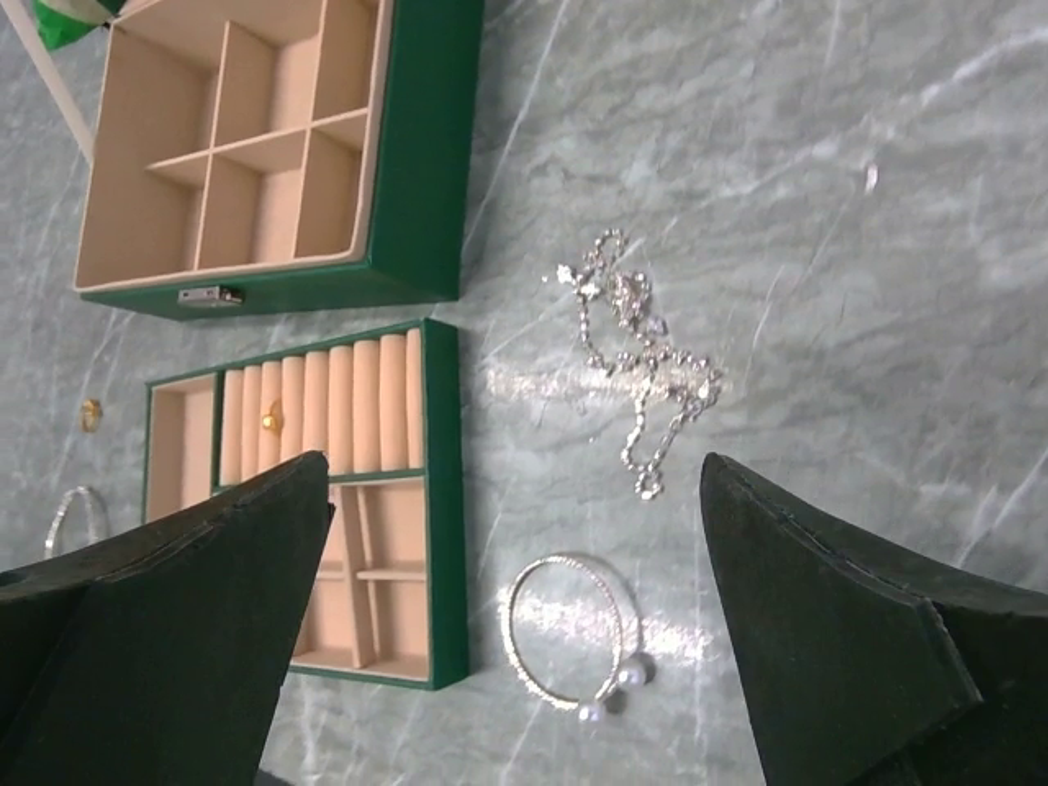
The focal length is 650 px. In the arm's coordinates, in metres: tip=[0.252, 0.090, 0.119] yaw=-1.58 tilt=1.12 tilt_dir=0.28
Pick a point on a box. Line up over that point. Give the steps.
Box: pixel (282, 146)
Spot straight below the gripper: (675, 480)
Error right in the picture ~ -0.201 m
Error up in the picture ~ 0.180 m
Picture right, in the arm's axes = (cos(yaw), sin(yaw)) = (cos(-1.58), sin(-1.58)) = (-0.009, -1.000)
Picture up, in the arm's axes = (-sin(yaw), cos(yaw)) = (1.000, -0.009)
Move = error right * picture right + error up * picture up = -0.201 * (-0.009, -1.000) + 0.180 * (1.000, -0.009) = (0.182, 0.199) m
Target = tip + move = (0.252, 0.090) + (0.182, 0.199) = (0.434, 0.289) m
Distance to move = sqrt(0.182**2 + 0.199**2) = 0.270 m
Lined up before moving (within 0.02 m)? 0.270 >= 0.02, so no
